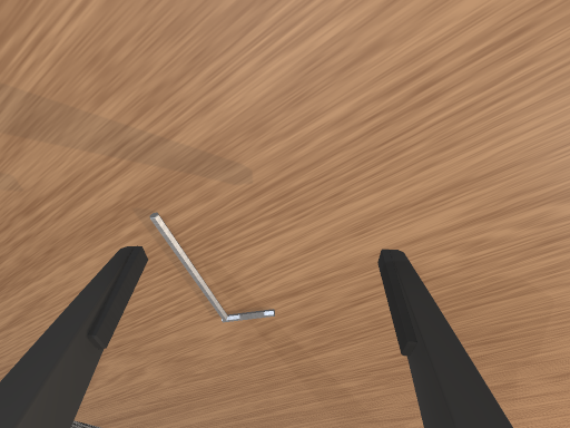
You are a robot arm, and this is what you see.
Point <102, 86> is how far from the camera? I need it in mm. Answer: 80mm.
Tell me how far into the scene point <57, 195> sits, measured from the camera. I need it in mm. Answer: 104mm.
Distance from camera: which is greater, the hex key at pixel <197, 276> or point <552, 166>? Answer: The hex key at pixel <197, 276>.
what is distance of point <480, 351> to the camera
I need it in mm. Answer: 184mm.
What's the distance from my viewpoint to point <323, 178>? I need it in mm. Answer: 99mm.
Can you see whether point <454, 0> or point <168, 389> is farther from the camera? Answer: Point <168, 389>.
Length of the straight line joining point <552, 166> and point <57, 195>? I need it in mm. Answer: 163mm.
